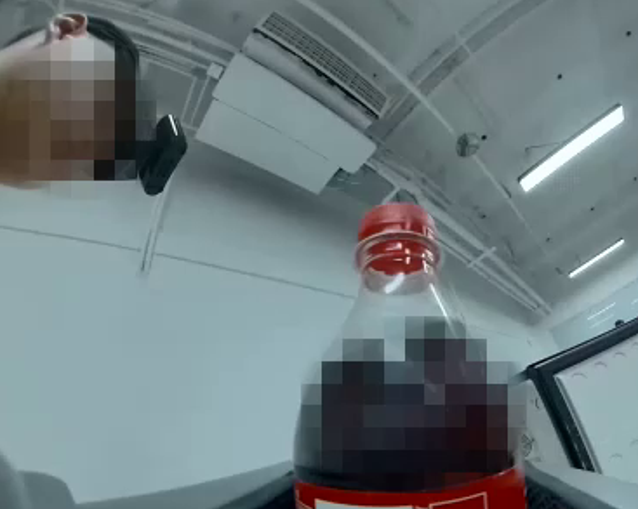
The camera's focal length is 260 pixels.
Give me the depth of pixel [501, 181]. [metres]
Close to 2.883 metres.
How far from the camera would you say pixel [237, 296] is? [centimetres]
It's roughly 124.3 centimetres from the lens.
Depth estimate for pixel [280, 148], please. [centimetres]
Looks like 168.8 centimetres.
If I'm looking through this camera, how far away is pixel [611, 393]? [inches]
Estimated at 8.9 inches.
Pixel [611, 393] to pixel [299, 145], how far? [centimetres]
The distance is about 182.3 centimetres.
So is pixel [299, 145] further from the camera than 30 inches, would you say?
Yes.
